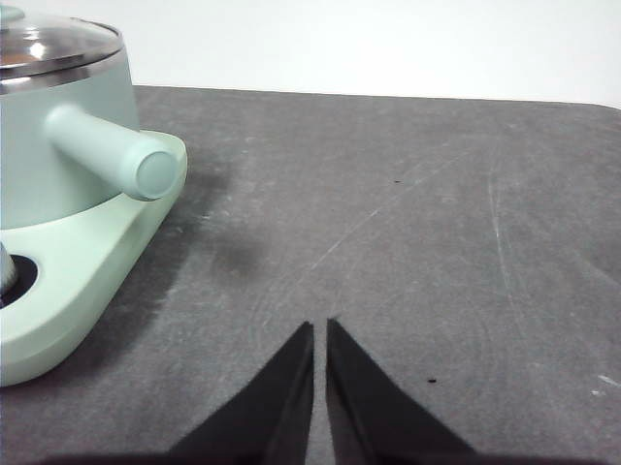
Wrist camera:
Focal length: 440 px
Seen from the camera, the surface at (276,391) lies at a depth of 3.3 in.
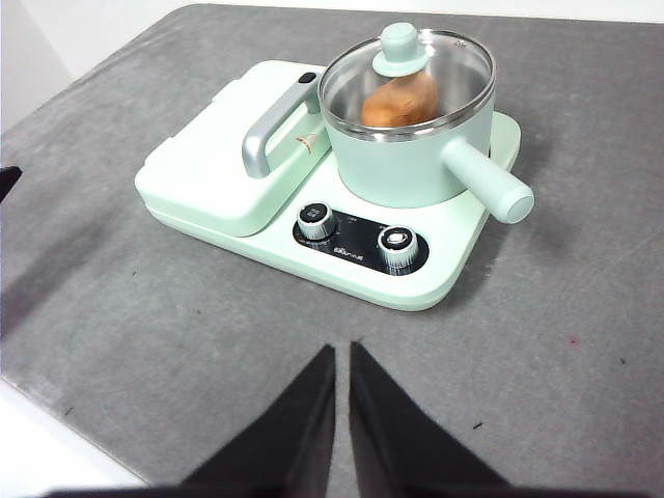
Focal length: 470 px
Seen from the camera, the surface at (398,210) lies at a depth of 17.4 in.
